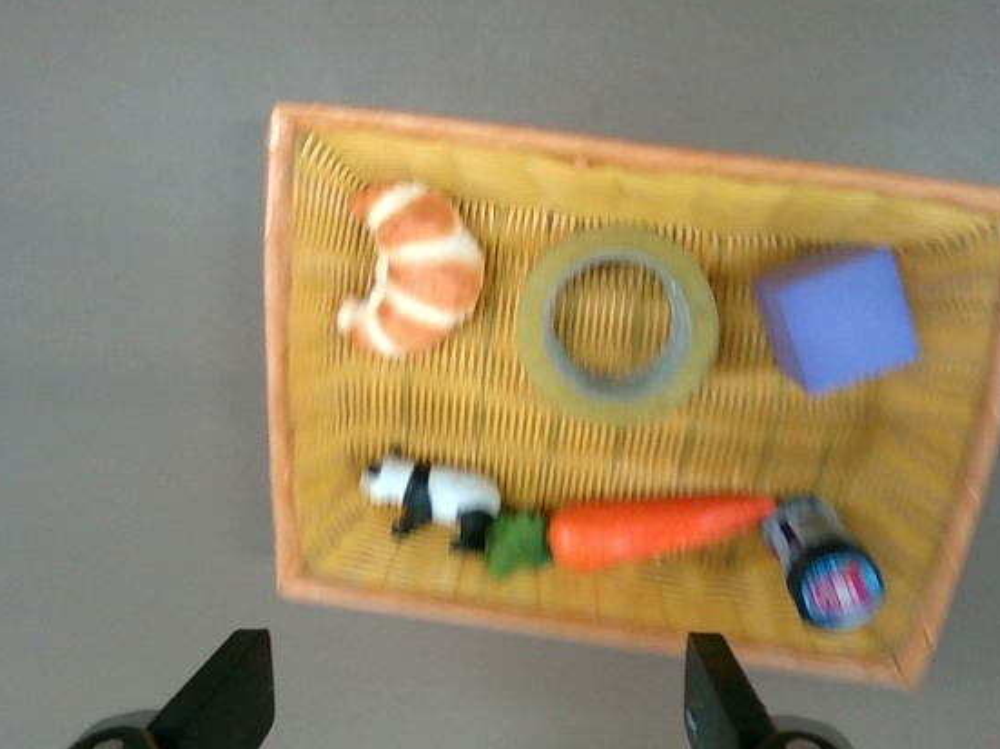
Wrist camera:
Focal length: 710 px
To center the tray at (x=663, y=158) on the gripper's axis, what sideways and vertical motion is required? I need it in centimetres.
8.0 right, then 17.0 up
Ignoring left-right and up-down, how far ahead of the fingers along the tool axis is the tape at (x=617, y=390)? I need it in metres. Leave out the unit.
0.252
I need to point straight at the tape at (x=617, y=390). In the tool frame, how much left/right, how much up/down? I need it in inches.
2.6 right, then 2.0 up
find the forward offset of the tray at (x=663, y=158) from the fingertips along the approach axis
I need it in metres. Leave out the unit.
0.200
